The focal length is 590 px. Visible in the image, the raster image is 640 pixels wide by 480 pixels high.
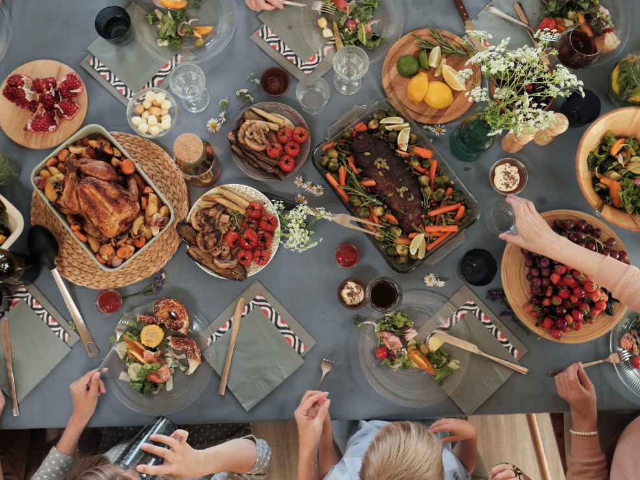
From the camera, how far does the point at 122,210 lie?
194cm

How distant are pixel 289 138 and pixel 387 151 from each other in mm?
361

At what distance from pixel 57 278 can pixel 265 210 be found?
0.79 metres

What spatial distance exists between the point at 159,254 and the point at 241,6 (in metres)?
1.06

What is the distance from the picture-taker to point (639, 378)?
7.32ft

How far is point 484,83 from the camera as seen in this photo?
7.38 feet

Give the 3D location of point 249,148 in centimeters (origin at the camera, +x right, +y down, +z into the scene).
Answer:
(-26, -34, 213)

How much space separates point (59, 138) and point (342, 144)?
1095 mm

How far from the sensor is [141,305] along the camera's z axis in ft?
7.11

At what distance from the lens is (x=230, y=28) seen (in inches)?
91.2

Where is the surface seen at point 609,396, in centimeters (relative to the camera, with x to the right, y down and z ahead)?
(104, 56, 222)

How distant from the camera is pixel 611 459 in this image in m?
2.42

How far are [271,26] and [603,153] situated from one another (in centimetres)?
135

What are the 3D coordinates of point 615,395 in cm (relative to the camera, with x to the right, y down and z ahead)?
(106, 55, 222)

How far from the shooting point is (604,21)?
2302 millimetres

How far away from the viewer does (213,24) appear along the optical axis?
232cm

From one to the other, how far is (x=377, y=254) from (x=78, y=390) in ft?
3.83

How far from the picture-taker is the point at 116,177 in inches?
78.3
